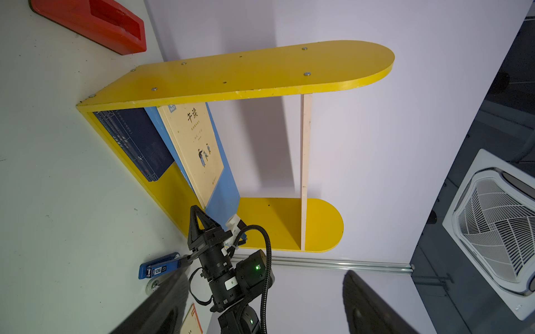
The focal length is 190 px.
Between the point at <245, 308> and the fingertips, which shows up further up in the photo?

the fingertips

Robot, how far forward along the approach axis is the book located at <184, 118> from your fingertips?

approx. 34.7 centimeters

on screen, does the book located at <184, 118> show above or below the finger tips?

above

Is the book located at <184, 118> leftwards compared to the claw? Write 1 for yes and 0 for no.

1

